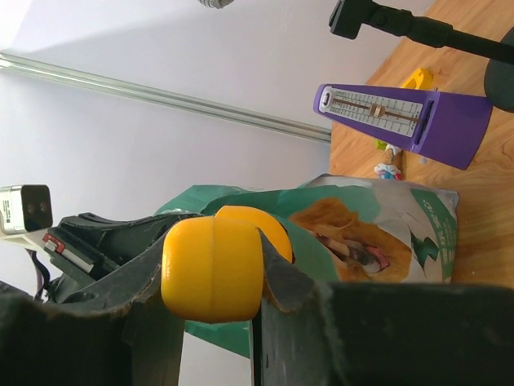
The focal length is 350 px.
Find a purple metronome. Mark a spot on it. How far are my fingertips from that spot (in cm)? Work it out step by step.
Where the fingertips would meet: at (218, 230), depth ≈ 14.9 cm
Purple metronome: at (431, 122), depth ≈ 42.9 cm
Forward = object depth - fingertip depth = 42.9 - 14.9 = 28.0 cm
Right of the fingertips ≈ 25.1 cm
Down from the fingertips ≈ -9.8 cm
Total distance = sqrt(forward^2 + right^2 + down^2) = sqrt(28.0^2 + 25.1^2 + (-9.8)^2) = 38.9 cm
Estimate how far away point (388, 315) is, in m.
0.03
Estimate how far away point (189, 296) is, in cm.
8.4
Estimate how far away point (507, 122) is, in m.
0.40
